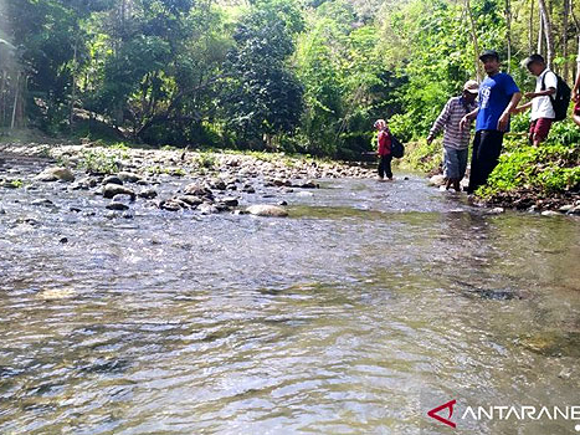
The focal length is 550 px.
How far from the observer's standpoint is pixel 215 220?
597cm

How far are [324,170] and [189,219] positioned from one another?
11.6 m

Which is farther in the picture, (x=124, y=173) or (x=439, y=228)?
(x=124, y=173)

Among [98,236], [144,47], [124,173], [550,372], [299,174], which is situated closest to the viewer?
[550,372]

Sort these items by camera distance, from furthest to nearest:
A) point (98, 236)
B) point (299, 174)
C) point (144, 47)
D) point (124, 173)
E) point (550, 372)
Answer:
point (144, 47) > point (299, 174) > point (124, 173) > point (98, 236) > point (550, 372)

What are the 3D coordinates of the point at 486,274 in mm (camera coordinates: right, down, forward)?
(1242, 358, 3493)

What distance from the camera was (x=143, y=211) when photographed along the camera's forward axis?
21.4ft

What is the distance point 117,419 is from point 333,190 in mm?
9183

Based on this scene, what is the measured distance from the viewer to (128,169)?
12.8 m

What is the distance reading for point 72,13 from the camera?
28.2 m

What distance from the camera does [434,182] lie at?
12.2m

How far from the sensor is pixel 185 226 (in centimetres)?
549

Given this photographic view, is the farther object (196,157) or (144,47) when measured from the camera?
(144,47)

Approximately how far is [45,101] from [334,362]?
31645 millimetres

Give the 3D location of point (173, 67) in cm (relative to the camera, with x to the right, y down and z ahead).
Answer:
(-659, -844, 3103)

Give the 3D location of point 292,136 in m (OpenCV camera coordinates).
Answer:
(0.14, -4.75, 32.16)

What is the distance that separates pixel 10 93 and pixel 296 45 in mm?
16565

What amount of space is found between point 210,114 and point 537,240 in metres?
29.7

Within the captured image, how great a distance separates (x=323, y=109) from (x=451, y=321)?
2927cm

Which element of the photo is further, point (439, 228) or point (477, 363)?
point (439, 228)

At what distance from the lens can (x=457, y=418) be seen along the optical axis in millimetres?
1627

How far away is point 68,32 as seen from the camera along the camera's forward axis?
2794 cm

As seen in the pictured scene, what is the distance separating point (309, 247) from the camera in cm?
445
